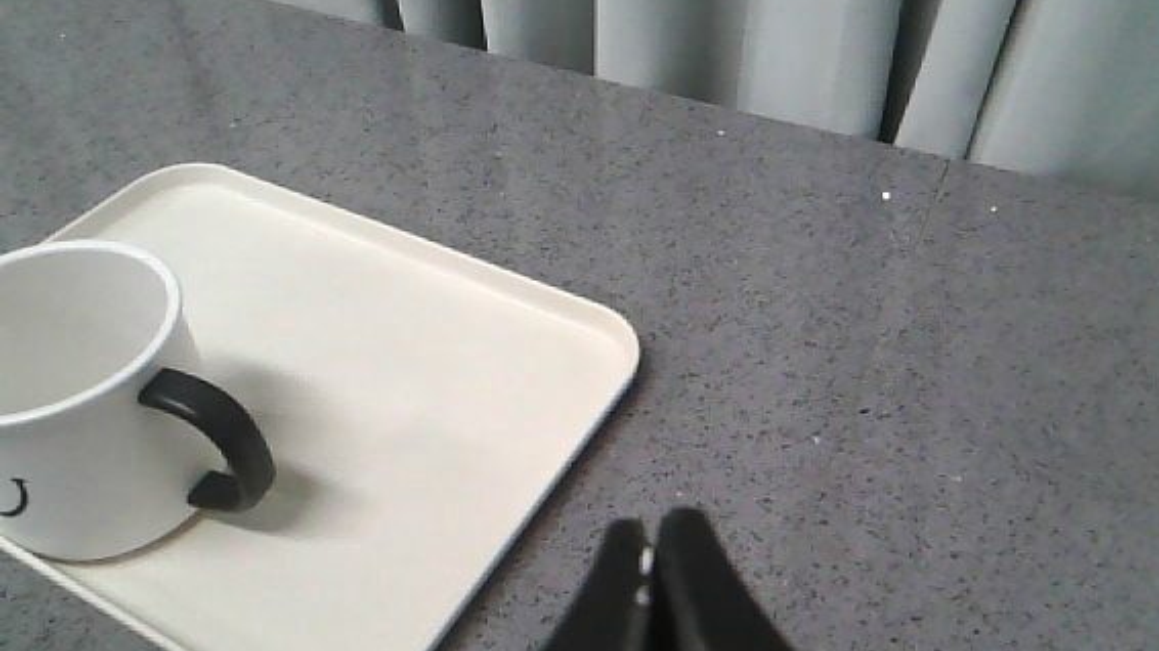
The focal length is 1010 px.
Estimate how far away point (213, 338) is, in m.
0.476
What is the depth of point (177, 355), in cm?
36.2
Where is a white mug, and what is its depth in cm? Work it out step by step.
Location: (103, 467)
Edge pixels: (137, 248), (137, 547)
Size in the image = 547 - 248 = 299 px
Real size ≈ 11.2 cm
Distance from the camera = focal length · real size / size in the image = 1010 · 11.2 / 299 = 37.8 cm
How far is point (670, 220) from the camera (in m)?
0.548
